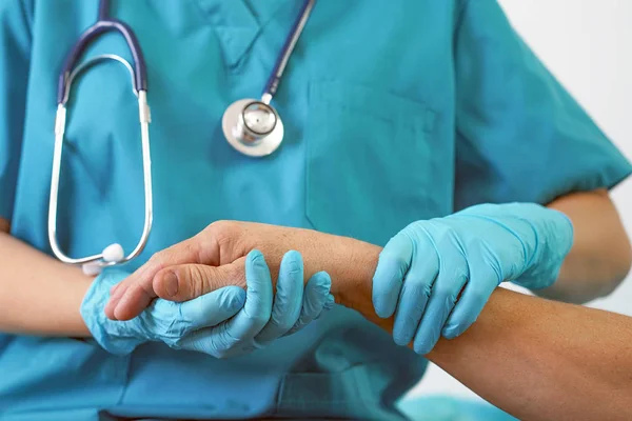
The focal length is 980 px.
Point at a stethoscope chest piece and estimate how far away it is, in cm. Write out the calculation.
Location: (253, 127)
Edge pixels: (225, 111), (279, 144)
Apparent size = sqrt((279 - 225)**2 + (144 - 111)**2) = 63 px
Real size ~ 4.9 cm
Distance from the camera = focal length * real size / apparent size = 980 * 4.9 / 63 = 76.2 cm
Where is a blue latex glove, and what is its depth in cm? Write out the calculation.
Location: (214, 312)
Edge pixels: (87, 326), (332, 299)
Apparent size = sqrt((332 - 87)**2 + (326 - 299)**2) = 246 px
Real size ~ 16.3 cm
Distance from the camera = focal length * real size / apparent size = 980 * 16.3 / 246 = 64.9 cm
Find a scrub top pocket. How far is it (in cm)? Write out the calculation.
Location: (369, 161)
Edge pixels: (354, 85), (383, 243)
Apparent size = sqrt((383 - 354)**2 + (243 - 85)**2) = 161 px
Real size ~ 13.3 cm
Distance from the camera = focal length * real size / apparent size = 980 * 13.3 / 161 = 81.0 cm
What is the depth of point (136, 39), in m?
0.749
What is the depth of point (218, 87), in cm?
77.7
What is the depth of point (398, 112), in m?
0.831
